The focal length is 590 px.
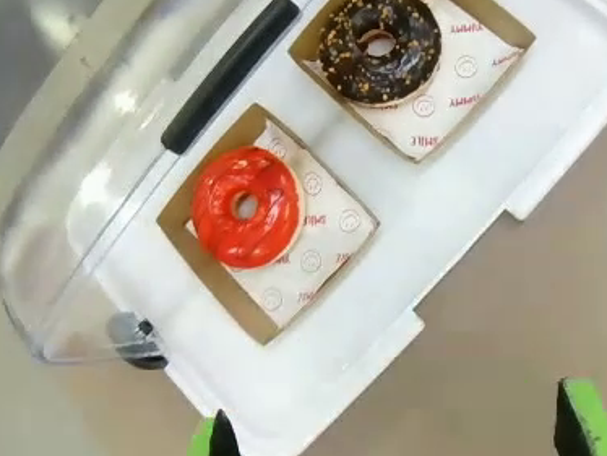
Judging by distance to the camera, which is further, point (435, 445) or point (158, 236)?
point (158, 236)

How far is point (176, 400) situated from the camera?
49.8 cm

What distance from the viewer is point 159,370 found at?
1.660 ft

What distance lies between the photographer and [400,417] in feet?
1.413

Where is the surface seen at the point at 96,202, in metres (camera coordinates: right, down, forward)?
(-0.115, -0.015, 0.315)

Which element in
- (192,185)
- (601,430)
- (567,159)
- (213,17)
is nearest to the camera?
(601,430)

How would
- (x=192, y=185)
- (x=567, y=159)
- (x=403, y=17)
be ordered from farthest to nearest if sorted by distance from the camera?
(x=192, y=185) → (x=403, y=17) → (x=567, y=159)

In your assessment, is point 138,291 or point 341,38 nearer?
point 341,38

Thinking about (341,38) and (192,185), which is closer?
(341,38)

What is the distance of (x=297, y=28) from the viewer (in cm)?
47.3

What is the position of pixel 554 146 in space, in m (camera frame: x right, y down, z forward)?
(0.174, -0.057, 0.383)

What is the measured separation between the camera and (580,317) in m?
0.390

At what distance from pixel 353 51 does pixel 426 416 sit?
0.281m

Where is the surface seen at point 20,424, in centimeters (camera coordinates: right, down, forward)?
(-92.8, 63.0, 169.2)

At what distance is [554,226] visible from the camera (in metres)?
0.401

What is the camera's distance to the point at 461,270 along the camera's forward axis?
0.422 m

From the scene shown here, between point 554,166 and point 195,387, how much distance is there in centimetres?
32.5

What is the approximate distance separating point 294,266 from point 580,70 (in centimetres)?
26.6

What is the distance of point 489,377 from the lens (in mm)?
410

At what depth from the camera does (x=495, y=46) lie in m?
0.414

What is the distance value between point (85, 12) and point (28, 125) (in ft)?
1.357

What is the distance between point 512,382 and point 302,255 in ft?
0.613

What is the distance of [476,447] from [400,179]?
0.211 metres
